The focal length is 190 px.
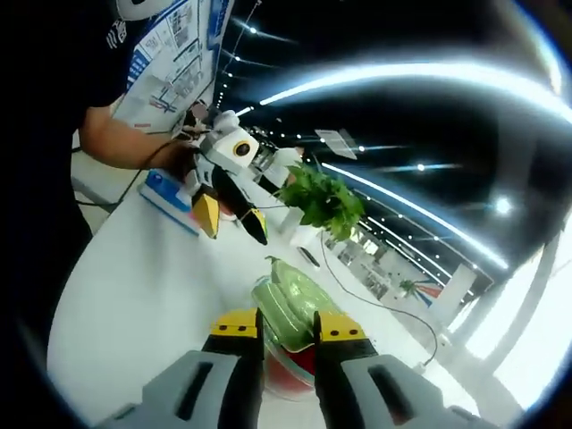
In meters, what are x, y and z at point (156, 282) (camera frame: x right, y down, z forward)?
(-0.145, 0.065, 0.150)

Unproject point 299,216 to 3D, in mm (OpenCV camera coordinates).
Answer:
(13, -13, 702)

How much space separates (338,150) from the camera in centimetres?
463.3

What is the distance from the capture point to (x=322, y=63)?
2374 mm

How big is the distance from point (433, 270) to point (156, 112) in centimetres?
811.9

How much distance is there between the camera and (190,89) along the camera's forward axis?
335.7 cm

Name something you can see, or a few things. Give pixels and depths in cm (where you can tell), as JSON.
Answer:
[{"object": "green lid", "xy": [288, 304]}, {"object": "potted plant", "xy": [326, 201], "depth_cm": 63.4}, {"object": "blue box", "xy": [166, 190], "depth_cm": 24.7}]

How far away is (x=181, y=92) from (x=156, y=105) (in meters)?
0.922

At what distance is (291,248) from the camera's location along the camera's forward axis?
69.1cm

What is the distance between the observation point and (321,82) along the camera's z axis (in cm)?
276.4

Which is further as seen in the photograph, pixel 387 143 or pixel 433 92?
pixel 387 143

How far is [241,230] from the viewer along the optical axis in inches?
18.89

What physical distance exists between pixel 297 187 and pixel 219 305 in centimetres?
49.1

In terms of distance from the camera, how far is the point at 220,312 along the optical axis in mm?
189

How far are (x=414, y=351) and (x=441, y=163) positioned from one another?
3.258 m

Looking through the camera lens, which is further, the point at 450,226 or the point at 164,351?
the point at 450,226

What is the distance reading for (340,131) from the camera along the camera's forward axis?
3993 millimetres

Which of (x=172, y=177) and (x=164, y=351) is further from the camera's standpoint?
(x=172, y=177)
